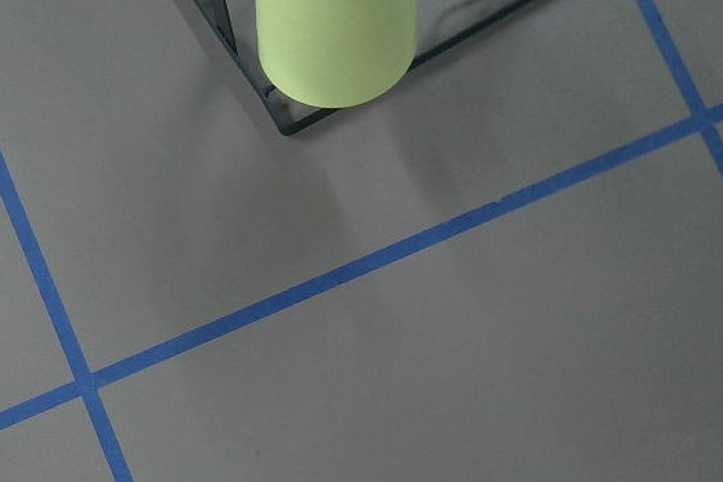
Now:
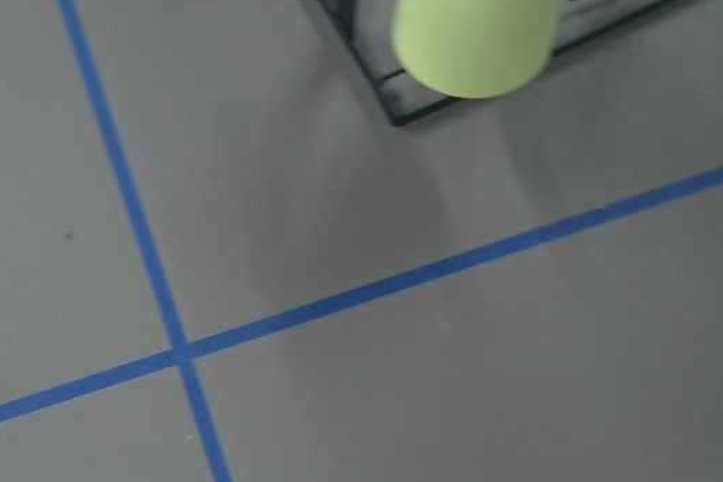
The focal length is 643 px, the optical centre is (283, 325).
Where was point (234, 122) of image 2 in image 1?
[121, 143]
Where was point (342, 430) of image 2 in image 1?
[254, 448]
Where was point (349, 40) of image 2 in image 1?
[234, 52]
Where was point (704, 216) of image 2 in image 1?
[601, 202]
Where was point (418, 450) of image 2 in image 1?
[332, 462]
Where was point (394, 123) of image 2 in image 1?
[283, 133]
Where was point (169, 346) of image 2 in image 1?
[72, 378]
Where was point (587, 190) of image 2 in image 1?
[483, 185]
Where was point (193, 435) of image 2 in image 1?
[103, 466]
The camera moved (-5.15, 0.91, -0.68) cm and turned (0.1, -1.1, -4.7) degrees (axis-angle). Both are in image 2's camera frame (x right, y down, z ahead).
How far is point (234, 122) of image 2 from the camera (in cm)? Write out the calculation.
In image 1: (121, 143)
Lens distortion: small
With the camera's turn undone = (121, 143) rotated by (-0.1, 1.1, 4.7) degrees = (149, 133)
Parallax in x = 149 - 234 = -85 px
Pixels from centre = 149 - 283 = -134 px
Depth = (focal length * move right - pixels from centre * move ahead) / parallax = (643 * (-5.15) - (-134) * (-0.68)) / (-85) = (-3311.45 - 91.12) / (-85) = -3402.57 / (-85) = 40.0 cm
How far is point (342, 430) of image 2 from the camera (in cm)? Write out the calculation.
In image 1: (254, 448)
Lens distortion: small
With the camera's turn undone = (254, 448) rotated by (-0.1, 1.1, 4.7) degrees = (256, 447)
Parallax in x = 256 - 342 = -86 px
Pixels from centre = 256 - 283 = -27 px
Depth = (focal length * move right - pixels from centre * move ahead) / parallax = (643 * (-5.15) - (-27) * (-0.68)) / (-86) = (-3311.45 - 18.36) / (-86) = -3329.81 / (-86) = 38.7 cm
